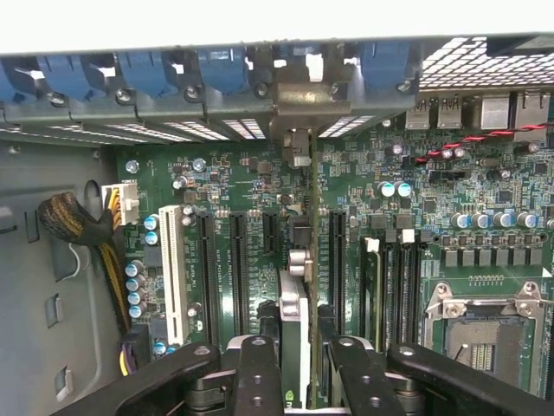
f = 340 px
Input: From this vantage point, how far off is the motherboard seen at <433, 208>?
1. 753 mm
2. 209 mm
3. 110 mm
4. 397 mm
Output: 2. 209 mm
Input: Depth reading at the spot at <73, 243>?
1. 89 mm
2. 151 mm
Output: 2. 151 mm
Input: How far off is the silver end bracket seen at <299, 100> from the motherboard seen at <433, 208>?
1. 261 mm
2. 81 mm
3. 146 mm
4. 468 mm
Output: 3. 146 mm
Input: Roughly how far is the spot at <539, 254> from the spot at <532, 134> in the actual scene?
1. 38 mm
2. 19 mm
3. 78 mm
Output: 3. 78 mm
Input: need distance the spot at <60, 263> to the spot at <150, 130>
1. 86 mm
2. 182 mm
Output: 1. 86 mm
